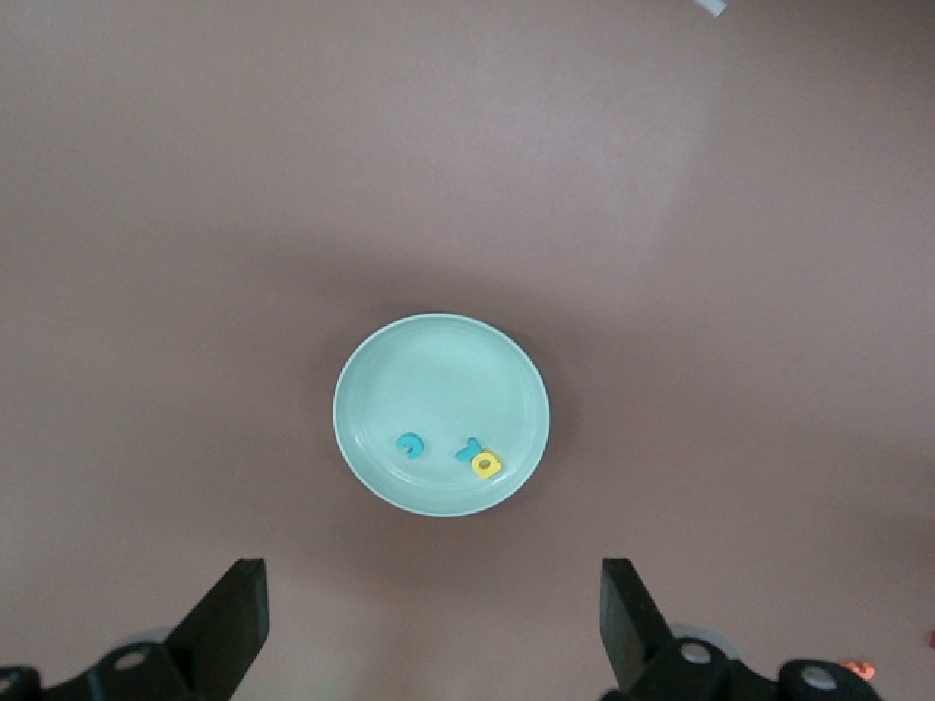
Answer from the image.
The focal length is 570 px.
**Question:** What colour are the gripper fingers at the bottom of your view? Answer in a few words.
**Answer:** Black

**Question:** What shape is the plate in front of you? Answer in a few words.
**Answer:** Round

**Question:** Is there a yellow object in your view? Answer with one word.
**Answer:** Yes

**Question:** How big is the gap between the gripper tips and the green plate at <439, 365>?
**Answer:** Something like 36.7 cm.

